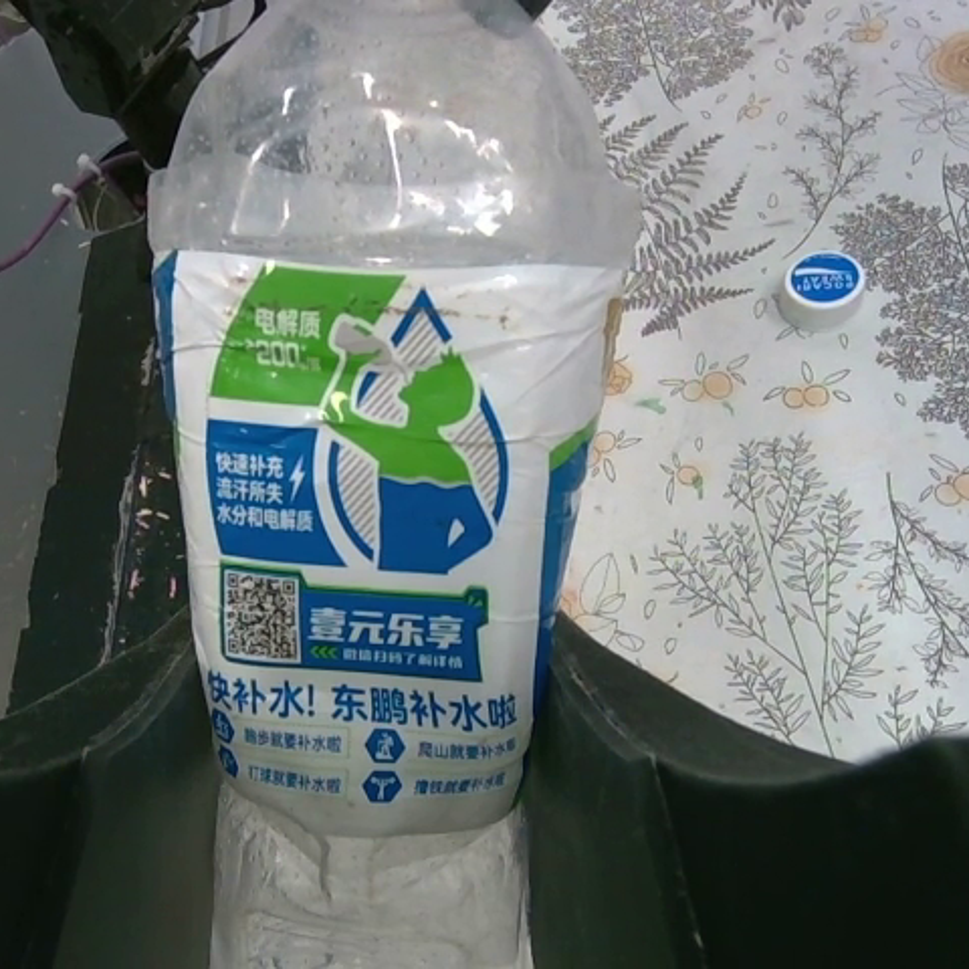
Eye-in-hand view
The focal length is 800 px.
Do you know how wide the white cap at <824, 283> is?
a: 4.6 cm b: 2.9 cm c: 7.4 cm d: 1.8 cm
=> b
